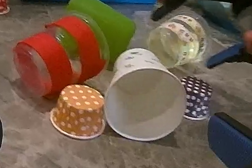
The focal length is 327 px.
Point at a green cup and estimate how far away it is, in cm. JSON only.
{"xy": [108, 20], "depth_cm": 37.9}
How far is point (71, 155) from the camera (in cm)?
25.0
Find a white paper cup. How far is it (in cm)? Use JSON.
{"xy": [143, 98], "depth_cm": 27.4}
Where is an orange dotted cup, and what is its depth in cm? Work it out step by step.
Pixel: (80, 109)
Opposite edges: (50, 112), (103, 112)
Size in pixels = 103 − 50 = 53 px
True size ≈ 4.7 cm
Depth = focal length × true size ÷ size in pixels = 327 × 4.7 ÷ 53 = 29.0 cm
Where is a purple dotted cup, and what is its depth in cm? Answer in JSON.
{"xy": [197, 96], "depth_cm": 33.4}
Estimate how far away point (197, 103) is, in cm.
33.5
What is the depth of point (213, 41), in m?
0.589
